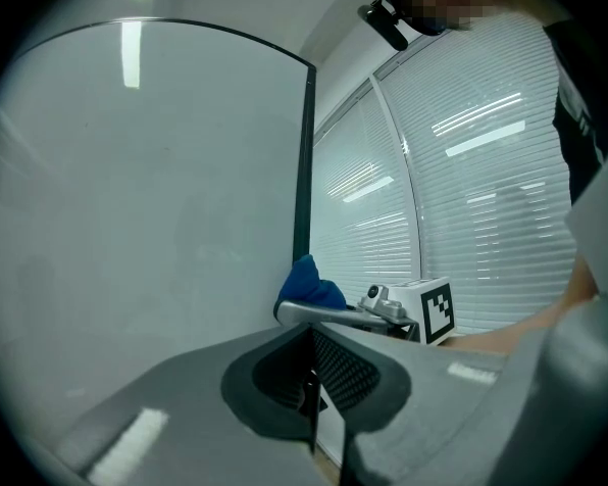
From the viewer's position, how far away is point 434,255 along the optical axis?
404mm

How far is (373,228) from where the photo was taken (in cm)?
62.1

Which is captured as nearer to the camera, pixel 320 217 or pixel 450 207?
pixel 450 207

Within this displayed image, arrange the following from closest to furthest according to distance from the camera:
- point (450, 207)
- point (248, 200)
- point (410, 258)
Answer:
point (248, 200) → point (450, 207) → point (410, 258)

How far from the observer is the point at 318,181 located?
3.384ft

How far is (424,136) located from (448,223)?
0.344 m

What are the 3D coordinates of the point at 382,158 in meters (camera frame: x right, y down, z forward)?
(0.346, -0.377, 0.592)

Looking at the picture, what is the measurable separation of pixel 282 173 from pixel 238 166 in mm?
49

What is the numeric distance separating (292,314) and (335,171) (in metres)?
0.933

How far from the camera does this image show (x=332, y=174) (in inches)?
35.65

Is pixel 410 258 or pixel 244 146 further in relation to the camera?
pixel 410 258

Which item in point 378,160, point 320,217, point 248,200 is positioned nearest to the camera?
point 248,200

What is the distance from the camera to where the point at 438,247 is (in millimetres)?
395

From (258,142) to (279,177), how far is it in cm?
4.8

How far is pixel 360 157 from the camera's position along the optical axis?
0.707 metres

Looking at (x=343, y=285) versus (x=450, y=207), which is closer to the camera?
(x=450, y=207)

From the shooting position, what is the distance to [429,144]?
0.406 metres

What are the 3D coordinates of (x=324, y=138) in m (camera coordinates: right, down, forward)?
(0.151, -0.777, 1.009)

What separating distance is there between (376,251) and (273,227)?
1.829 ft

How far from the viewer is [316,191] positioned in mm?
1040

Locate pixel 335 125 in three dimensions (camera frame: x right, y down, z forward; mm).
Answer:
(213, -828, 914)

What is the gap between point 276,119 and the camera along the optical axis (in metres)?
0.168

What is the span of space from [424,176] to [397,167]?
4.88 inches
